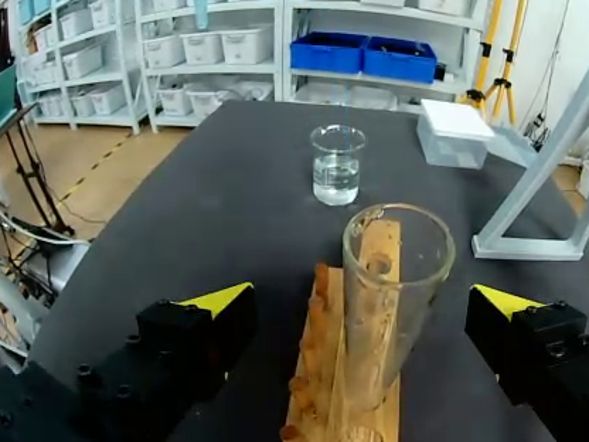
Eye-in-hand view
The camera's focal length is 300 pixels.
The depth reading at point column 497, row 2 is 93 cm.
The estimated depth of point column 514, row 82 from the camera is 165 cm.
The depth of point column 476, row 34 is 147 cm.
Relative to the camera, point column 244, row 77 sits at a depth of 207 cm.
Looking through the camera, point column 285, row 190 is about 40 cm away.
